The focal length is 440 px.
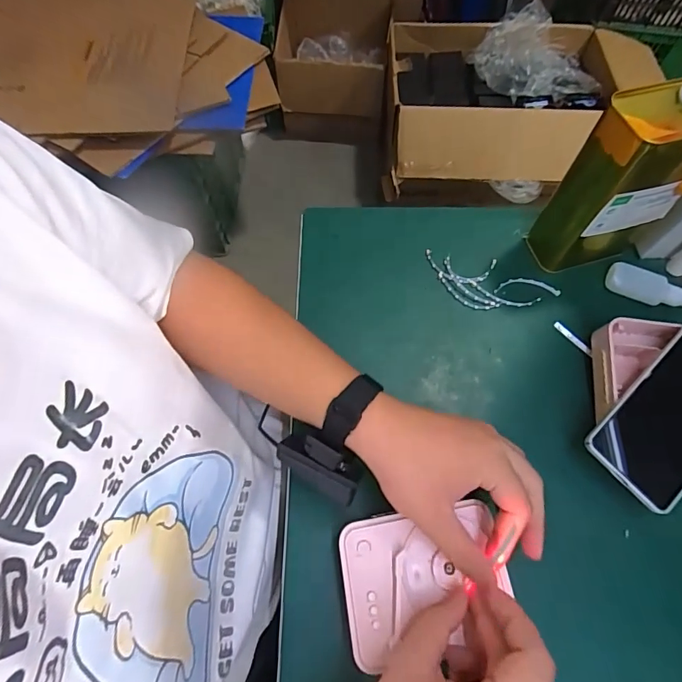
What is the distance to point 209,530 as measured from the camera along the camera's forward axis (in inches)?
15.79

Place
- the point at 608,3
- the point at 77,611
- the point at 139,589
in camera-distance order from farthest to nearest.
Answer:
the point at 608,3 → the point at 139,589 → the point at 77,611

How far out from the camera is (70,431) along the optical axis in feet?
0.882

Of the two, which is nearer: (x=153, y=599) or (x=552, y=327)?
(x=153, y=599)

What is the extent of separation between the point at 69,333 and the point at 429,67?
1.398 meters

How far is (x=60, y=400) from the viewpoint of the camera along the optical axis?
0.865 feet

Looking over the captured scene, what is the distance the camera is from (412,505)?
33.9 centimetres

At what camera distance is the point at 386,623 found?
1.156ft

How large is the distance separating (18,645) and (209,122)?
37.83 inches

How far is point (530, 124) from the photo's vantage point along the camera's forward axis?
1023mm

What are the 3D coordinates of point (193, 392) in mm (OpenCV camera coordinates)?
(-125, 40, 393)

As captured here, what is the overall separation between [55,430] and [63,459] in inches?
0.73

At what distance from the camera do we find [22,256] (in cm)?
24.7

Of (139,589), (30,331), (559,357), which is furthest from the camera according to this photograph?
(559,357)

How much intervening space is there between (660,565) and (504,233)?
14.04 inches

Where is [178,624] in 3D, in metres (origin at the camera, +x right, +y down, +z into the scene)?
(-0.118, 0.203, 0.360)

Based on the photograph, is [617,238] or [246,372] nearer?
[246,372]

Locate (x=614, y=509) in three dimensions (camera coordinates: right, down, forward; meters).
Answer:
(0.264, 0.157, 0.433)

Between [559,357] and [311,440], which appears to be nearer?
[311,440]

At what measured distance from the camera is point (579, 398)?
45.2 centimetres

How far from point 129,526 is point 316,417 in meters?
0.150

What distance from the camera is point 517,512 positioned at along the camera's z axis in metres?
0.329

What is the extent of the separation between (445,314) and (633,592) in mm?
301
